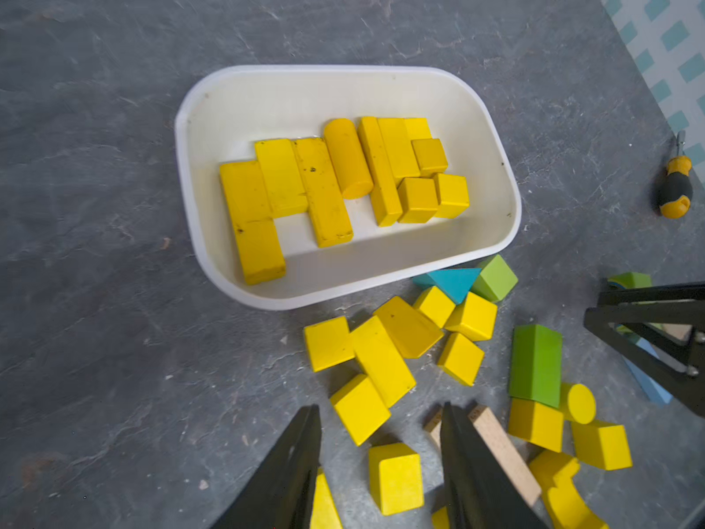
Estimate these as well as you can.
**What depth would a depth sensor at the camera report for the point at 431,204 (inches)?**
10.0 inches

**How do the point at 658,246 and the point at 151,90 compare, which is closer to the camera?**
the point at 151,90

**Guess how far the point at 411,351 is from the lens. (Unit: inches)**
8.6 inches

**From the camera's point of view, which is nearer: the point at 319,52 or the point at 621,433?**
the point at 621,433

